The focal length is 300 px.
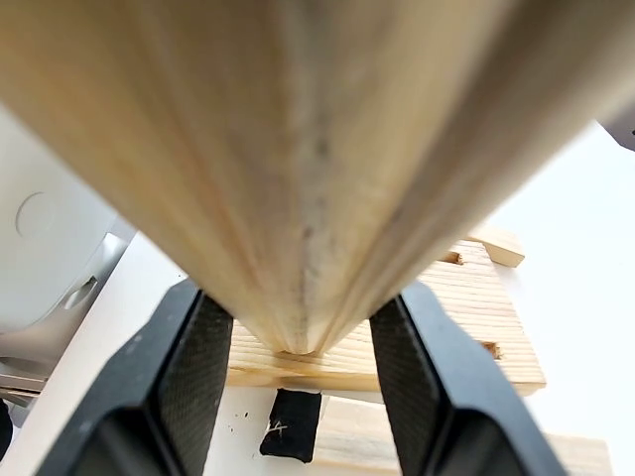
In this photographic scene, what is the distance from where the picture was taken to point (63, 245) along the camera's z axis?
0.161 m

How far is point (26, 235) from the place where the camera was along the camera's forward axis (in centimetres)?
14.0

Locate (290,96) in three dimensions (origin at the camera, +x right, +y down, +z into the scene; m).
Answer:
(-0.003, -0.019, 0.037)

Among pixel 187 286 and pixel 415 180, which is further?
pixel 187 286

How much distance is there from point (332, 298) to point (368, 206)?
2.8cm

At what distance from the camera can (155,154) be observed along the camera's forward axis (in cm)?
4.2

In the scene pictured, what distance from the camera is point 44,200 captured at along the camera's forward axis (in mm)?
145

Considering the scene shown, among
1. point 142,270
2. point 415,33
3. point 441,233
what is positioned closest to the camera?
point 415,33

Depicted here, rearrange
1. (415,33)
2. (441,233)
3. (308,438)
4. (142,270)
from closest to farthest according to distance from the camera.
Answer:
(415,33) < (441,233) < (308,438) < (142,270)

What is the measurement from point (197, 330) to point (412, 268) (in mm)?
50

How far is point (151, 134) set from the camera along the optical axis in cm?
4.0

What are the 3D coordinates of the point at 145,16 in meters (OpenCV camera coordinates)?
(-0.018, -0.026, 0.033)

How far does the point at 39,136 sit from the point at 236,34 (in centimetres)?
3.2

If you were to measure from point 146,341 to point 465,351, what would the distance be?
0.215 feet

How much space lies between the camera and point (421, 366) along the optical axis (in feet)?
0.199

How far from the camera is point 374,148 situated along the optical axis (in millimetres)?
42

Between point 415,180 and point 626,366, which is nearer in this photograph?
point 415,180

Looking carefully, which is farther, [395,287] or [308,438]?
[308,438]

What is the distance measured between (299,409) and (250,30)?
17.4 cm

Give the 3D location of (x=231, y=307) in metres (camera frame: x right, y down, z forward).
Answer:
(-0.021, 0.014, 0.079)

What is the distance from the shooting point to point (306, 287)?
66 millimetres

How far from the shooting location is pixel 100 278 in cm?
21.4

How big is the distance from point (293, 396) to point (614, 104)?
172mm
